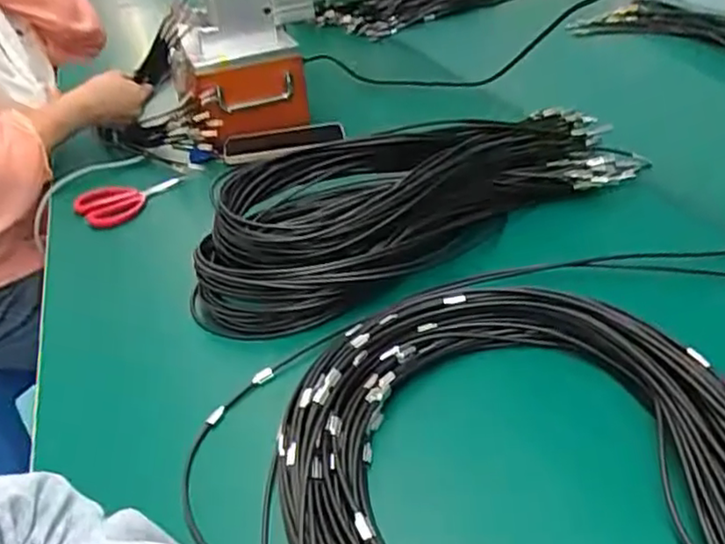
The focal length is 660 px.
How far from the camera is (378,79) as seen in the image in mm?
1131

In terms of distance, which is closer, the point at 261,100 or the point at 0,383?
the point at 261,100

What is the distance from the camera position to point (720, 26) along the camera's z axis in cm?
108.3

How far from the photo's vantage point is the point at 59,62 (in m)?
1.085

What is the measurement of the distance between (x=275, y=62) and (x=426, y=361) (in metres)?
0.564

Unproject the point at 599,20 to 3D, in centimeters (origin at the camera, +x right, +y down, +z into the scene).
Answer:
(44.5, -47.3, 123.9)

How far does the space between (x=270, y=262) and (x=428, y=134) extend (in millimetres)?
252

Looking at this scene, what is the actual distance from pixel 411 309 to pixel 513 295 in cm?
8.3

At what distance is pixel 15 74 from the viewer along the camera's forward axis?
0.943m

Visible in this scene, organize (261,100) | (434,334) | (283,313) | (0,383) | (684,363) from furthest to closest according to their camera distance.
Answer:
(0,383) → (261,100) → (283,313) → (434,334) → (684,363)

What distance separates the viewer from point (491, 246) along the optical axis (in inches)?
25.37

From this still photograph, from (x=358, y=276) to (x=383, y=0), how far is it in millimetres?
1012

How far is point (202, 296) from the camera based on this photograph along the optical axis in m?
0.604

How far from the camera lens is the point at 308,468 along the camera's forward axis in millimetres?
419

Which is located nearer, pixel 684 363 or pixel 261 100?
pixel 684 363

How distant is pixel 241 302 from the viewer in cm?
58.4

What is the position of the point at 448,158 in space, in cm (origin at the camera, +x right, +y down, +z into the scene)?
(8.9, -11.7, 67.7)

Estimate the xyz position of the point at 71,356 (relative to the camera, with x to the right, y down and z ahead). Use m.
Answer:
(-0.366, 0.107, 0.828)

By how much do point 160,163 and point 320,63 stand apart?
372mm

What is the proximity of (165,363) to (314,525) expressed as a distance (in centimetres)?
49.7

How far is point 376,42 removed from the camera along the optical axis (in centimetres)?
139.8

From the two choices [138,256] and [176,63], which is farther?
[176,63]

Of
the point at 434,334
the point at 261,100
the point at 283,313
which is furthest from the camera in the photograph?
the point at 261,100
